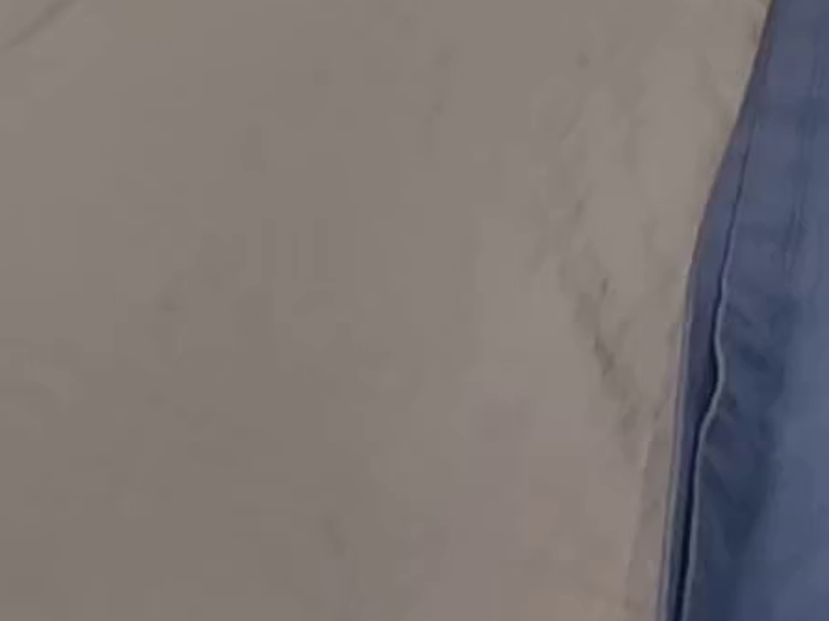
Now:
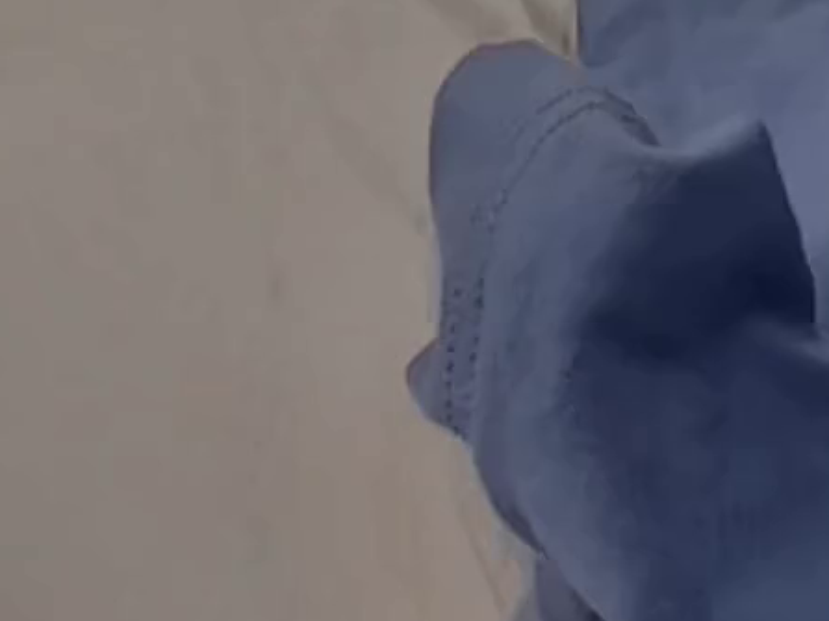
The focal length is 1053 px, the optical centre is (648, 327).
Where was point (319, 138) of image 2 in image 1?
out of view
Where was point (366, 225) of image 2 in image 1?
[649, 43]
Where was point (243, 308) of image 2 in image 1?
[555, 69]
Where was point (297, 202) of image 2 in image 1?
[597, 23]
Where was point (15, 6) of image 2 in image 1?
out of view
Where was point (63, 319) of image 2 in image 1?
[404, 53]
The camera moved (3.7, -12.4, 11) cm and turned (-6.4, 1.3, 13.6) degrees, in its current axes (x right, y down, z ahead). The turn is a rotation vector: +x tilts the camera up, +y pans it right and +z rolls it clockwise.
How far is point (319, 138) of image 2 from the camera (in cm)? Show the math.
In image 1: out of view, so can't triangulate
Depth by eye ~ 30.8 cm
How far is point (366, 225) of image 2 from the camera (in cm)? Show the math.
In image 1: (649, 43)
Lens distortion: small
With the camera's turn undone = (649, 43) rotated by (6.4, -1.3, -13.6) degrees = (541, -76)
Shift in y = -76 - 225 = -301 px
Pixels from centre = -76 - 327 = -403 px
Depth = (focal length * move down - pixels from centre * move ahead) / shift = (1053 * (-12.4) - (-403) * 11) / (-301) = (-13057.2 - (-4433)) / (-301) = -8624.2 / (-301) = 28.7 cm
